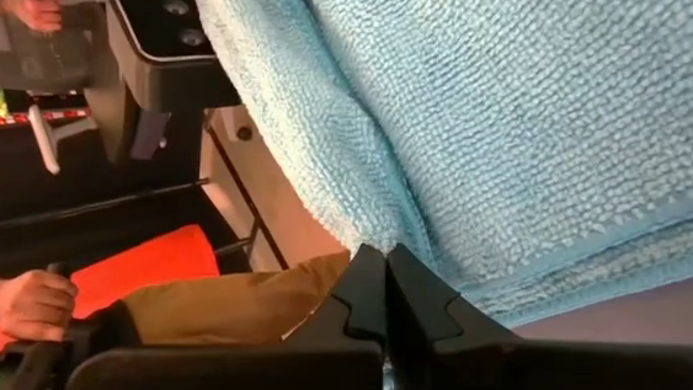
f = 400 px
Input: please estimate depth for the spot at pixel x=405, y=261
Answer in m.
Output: Roughly 0.09 m.
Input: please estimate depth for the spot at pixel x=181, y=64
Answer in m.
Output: Roughly 0.16 m.
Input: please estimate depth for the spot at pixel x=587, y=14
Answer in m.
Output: Roughly 0.08 m.
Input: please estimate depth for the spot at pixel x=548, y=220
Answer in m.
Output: Roughly 0.09 m.
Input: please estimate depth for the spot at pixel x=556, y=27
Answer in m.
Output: Roughly 0.09 m.
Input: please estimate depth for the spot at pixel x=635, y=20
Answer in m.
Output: Roughly 0.08 m.
